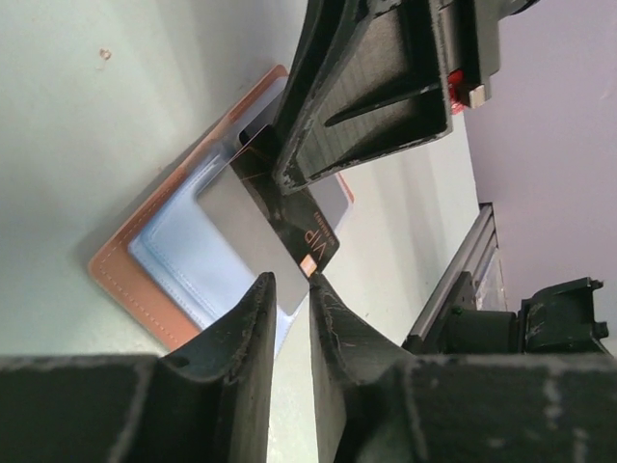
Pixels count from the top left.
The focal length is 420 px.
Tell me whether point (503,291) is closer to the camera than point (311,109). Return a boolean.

False

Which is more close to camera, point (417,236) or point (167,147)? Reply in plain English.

The nearer one is point (167,147).

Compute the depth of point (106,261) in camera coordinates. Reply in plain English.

Around 0.146 meters.

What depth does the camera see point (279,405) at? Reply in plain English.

0.221 meters from the camera.

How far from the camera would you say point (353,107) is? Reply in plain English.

That's 0.177 meters.

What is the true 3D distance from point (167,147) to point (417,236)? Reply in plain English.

Around 0.289 meters.

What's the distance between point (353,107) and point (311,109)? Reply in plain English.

Roughly 0.019 meters.

